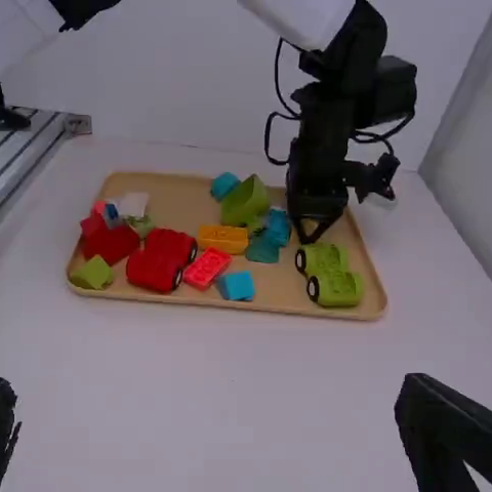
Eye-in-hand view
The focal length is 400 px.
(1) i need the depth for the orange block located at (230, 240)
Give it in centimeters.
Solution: 51.0 cm.
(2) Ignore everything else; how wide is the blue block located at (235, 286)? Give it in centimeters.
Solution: 3.7 cm.
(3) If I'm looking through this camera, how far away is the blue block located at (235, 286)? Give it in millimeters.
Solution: 451 mm.
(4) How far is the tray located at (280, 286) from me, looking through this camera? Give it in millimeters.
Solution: 485 mm.
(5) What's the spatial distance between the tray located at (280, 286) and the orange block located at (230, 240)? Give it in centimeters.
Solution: 8.5 cm.
